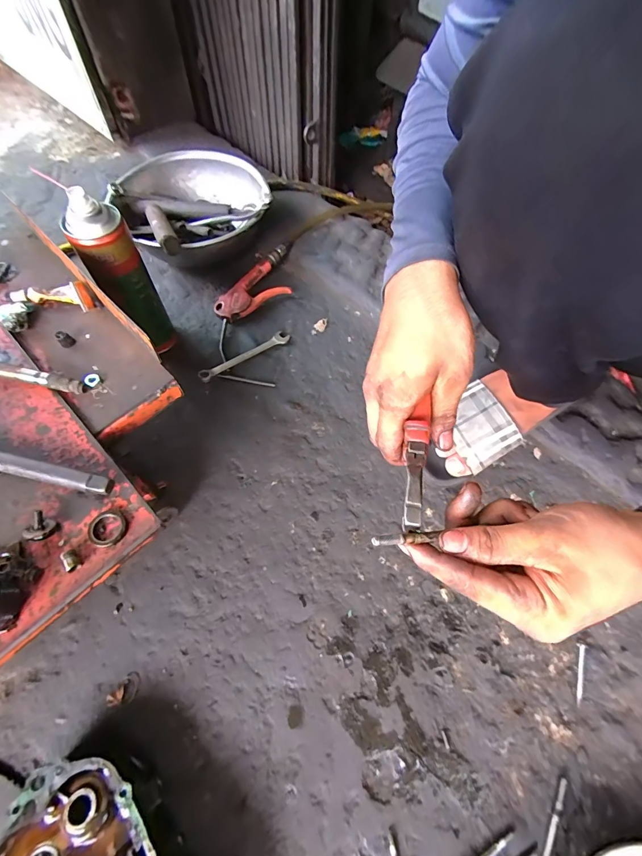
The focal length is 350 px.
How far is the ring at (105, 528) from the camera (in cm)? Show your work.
Edges: (88, 528), (128, 528)
Physical size across the line of sight ≈ 3.2 cm
Size in the image = 128 − 88 = 40 px
Distance from the camera = focal length × physical size ÷ size in the image = 350 × 3.2 ÷ 40 = 28.0 cm
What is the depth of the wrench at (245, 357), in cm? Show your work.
Edges: (201, 379), (289, 334)
Physical size across the line of sight ≈ 15.6 cm
Size in the image = √((289 − 201)² + (379 − 334)²) = 99 px
Distance from the camera = focal length × physical size ÷ size in the image = 350 × 15.6 ÷ 99 = 55.2 cm
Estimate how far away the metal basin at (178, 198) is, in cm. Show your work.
Edges: (105, 198), (271, 198)
Physical size across the line of sight ≈ 29.6 cm
Size in the image = 271 − 105 = 166 px
Distance from the camera = focal length × physical size ÷ size in the image = 350 × 29.6 ÷ 166 = 62.4 cm
